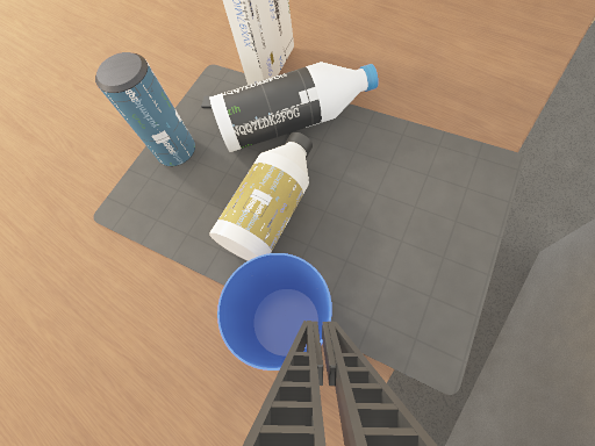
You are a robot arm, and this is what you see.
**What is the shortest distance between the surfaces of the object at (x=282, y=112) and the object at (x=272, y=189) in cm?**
1.5 centimeters

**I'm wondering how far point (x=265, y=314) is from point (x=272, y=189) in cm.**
12.8 centimeters

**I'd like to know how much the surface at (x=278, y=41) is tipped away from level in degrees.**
90°

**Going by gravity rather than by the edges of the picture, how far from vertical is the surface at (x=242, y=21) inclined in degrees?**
0°

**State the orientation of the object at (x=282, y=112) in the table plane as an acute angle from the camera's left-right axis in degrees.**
18°

